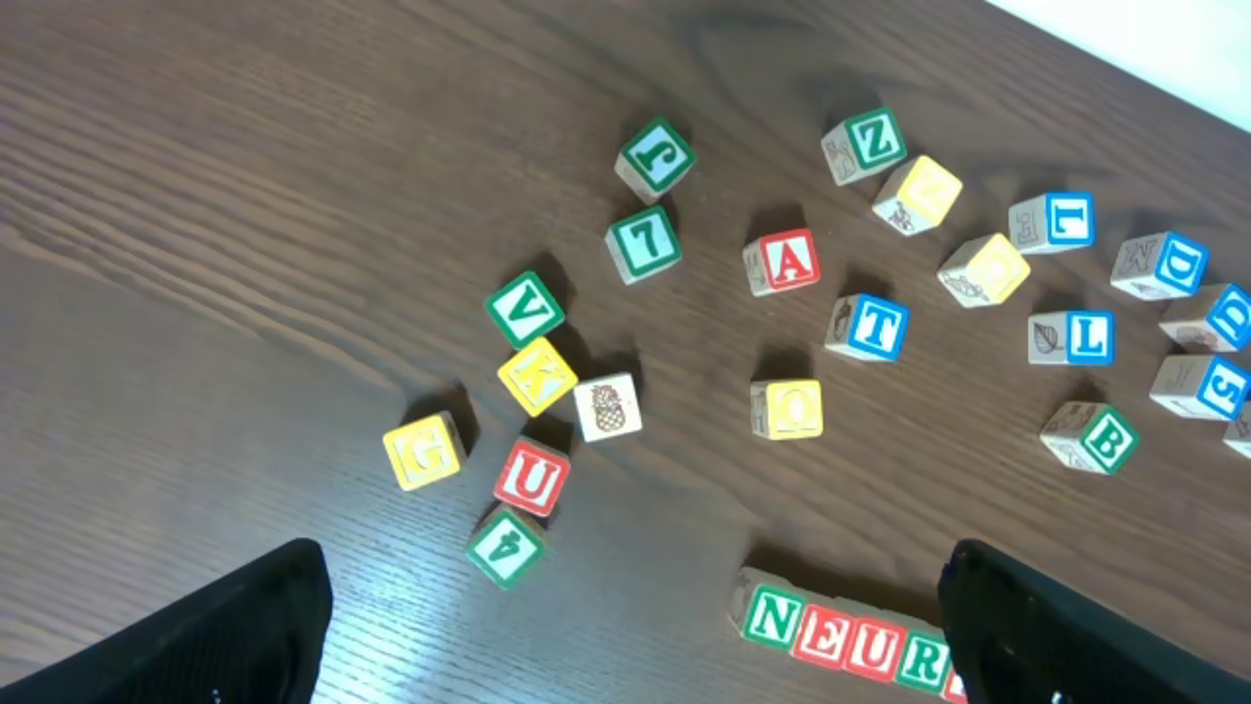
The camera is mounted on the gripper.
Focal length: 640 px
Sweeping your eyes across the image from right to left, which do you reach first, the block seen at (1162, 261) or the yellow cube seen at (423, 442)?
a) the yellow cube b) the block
b)
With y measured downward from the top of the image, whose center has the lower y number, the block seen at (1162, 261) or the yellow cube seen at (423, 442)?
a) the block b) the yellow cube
a)
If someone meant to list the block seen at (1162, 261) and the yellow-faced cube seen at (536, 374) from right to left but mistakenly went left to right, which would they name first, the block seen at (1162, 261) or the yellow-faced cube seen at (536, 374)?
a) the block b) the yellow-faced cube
b)
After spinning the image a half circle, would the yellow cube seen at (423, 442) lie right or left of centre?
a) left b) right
b)
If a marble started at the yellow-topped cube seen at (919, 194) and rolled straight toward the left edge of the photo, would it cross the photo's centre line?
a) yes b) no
a)
